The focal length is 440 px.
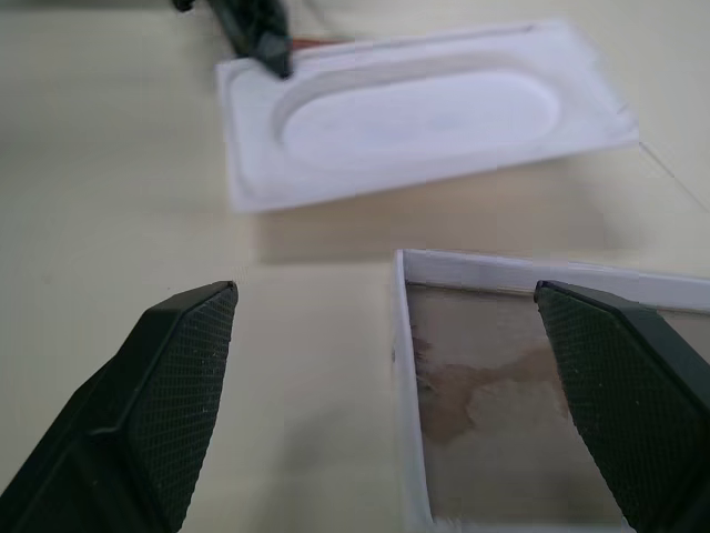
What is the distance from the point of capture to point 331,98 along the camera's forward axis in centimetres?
20.0

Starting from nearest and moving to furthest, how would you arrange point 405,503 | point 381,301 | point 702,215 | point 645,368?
point 645,368 → point 405,503 → point 381,301 → point 702,215

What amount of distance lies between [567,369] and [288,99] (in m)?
0.158

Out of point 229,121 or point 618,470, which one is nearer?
point 618,470

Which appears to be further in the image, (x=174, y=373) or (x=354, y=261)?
(x=354, y=261)

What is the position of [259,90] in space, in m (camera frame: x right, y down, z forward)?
(-0.040, -0.078, 0.192)

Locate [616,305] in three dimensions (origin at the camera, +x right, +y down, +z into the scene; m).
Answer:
(0.047, 0.007, 0.076)

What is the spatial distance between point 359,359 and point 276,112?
4.41 inches

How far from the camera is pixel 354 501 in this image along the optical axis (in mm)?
120

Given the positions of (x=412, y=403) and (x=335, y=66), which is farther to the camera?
(x=335, y=66)

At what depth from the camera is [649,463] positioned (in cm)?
6.4

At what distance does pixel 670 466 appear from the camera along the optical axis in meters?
0.060

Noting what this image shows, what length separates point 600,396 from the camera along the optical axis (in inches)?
2.99

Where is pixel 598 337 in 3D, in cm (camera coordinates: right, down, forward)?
(4.4, 1.3, 7.7)

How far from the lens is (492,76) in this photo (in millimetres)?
212

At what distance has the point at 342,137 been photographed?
19.0 cm

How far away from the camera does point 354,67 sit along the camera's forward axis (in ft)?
0.663

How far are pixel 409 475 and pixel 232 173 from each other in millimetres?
128

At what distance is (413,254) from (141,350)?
0.128 metres

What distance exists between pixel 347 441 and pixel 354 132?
12.6cm

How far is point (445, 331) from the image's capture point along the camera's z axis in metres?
0.164

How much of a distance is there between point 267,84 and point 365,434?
0.151m

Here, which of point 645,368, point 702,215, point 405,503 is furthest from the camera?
point 702,215
